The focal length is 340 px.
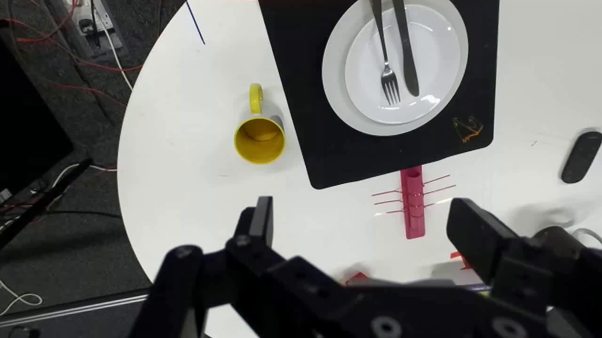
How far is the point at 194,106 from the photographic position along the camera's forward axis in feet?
1.936

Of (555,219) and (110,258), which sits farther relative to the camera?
(110,258)

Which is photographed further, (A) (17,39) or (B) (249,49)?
(A) (17,39)

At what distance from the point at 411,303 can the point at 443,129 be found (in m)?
0.595

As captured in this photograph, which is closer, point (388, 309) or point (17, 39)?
point (388, 309)

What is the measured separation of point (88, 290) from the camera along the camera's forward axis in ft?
6.418

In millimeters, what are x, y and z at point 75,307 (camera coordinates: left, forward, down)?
(1282, 1952, 776)

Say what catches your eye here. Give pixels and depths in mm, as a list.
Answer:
- white plate (437, 47): 546 mm
- black mat (357, 155): 650 mm
- fork (389, 78): 566 mm
- knife (407, 49): 545 mm
- yellow mug (258, 141): 600 mm

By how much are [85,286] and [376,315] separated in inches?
91.29

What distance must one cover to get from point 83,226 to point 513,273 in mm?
2035

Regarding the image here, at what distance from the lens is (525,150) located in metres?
0.663

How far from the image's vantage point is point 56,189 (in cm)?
134.0

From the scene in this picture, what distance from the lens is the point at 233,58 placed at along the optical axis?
1.820ft

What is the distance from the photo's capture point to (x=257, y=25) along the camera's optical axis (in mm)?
533

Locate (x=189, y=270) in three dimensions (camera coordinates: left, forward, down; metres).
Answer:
(0.033, 0.101, 0.029)

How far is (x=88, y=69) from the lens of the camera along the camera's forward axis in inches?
54.34

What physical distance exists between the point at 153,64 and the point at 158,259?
0.422 m

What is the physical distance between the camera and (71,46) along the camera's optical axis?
4.380 ft
